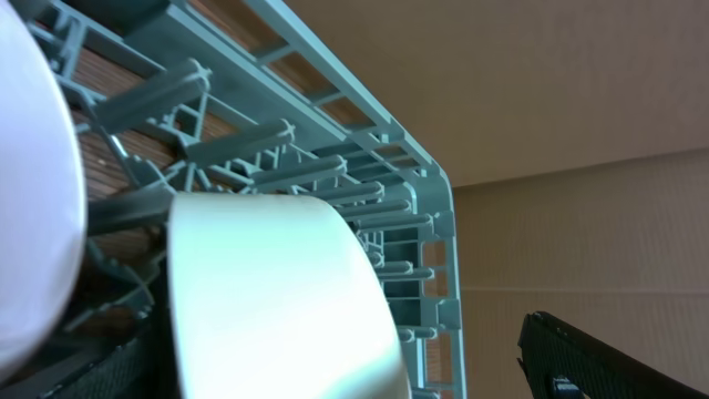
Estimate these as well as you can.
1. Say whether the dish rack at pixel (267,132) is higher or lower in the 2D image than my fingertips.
Higher
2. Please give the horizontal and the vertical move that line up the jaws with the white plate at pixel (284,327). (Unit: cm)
Left: 1.4 cm and up: 1.3 cm
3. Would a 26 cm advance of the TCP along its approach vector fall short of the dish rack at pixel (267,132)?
No
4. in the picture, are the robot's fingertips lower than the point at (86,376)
No
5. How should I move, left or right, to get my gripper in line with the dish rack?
Left
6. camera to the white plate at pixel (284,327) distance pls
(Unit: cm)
Approx. 7.7 cm
